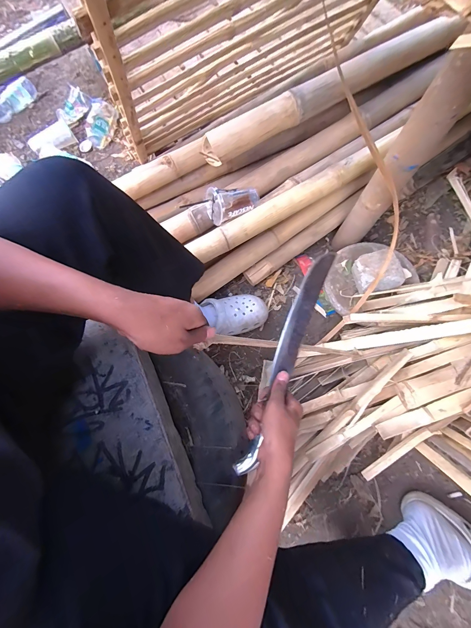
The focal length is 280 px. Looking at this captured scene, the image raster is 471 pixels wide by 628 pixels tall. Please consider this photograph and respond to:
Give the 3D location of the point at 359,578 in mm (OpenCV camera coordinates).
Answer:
(205, 437, 455)

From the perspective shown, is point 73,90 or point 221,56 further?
point 73,90

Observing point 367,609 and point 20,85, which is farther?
point 20,85

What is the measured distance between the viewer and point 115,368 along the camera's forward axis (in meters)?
0.503

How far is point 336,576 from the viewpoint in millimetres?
452

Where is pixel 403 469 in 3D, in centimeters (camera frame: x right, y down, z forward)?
(40.9, 37.8, 67.0)

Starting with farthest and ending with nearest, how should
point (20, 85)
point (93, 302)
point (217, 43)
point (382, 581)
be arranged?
1. point (20, 85)
2. point (217, 43)
3. point (382, 581)
4. point (93, 302)

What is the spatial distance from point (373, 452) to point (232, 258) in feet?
2.013

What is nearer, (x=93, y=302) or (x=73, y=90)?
(x=93, y=302)

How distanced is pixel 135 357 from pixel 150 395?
76 mm

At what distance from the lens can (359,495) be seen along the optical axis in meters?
0.663

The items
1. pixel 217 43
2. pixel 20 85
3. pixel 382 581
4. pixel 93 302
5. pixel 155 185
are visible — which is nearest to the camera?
pixel 93 302

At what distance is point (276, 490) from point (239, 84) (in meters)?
0.965

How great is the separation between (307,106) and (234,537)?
3.024 feet

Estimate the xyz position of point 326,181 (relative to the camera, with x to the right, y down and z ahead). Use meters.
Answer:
(0.237, -0.345, 0.715)

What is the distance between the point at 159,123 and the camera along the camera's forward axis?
0.726 meters

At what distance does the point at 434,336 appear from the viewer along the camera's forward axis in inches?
25.46

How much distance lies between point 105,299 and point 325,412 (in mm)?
577

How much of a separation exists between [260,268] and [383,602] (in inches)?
28.34

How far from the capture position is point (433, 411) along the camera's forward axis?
590 millimetres

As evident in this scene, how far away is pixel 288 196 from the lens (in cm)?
71.6

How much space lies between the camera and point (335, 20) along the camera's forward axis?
0.733 m

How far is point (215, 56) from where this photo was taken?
23.56 inches
